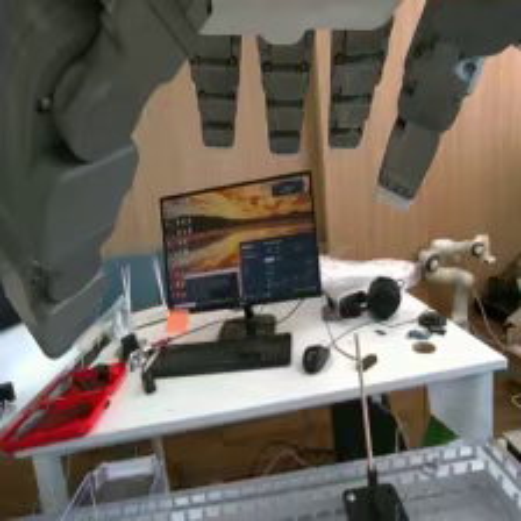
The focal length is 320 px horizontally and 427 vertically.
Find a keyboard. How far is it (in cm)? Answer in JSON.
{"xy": [261, 352], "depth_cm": 93.4}
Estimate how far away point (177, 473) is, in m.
1.656
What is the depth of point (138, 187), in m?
2.596
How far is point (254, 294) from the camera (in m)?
1.077
